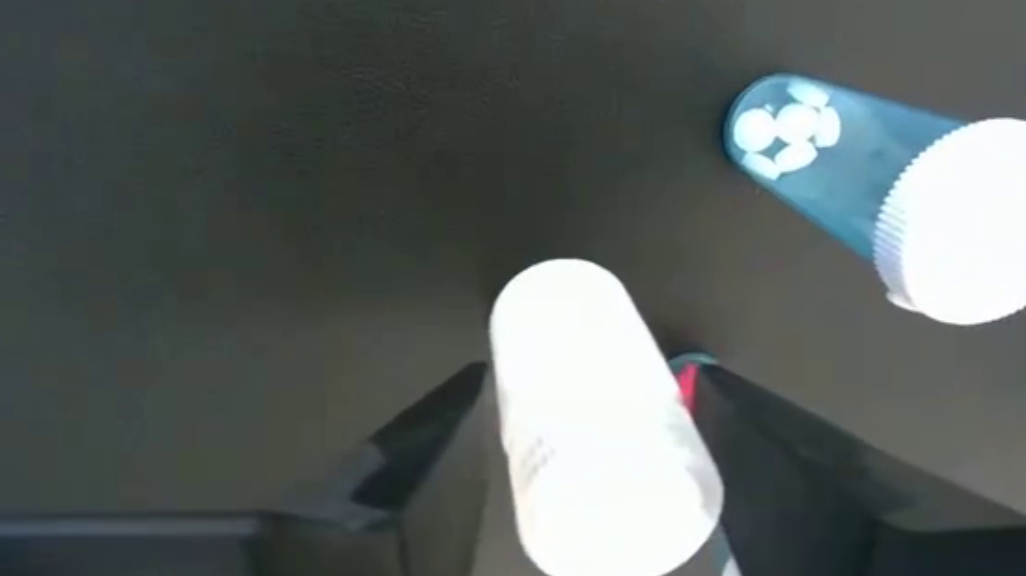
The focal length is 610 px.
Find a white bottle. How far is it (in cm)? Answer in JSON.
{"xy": [616, 483], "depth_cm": 8.2}
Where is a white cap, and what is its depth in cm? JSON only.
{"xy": [989, 220], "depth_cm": 7.7}
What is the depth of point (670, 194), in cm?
13.7
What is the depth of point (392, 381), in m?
0.149
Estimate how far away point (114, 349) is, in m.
0.135
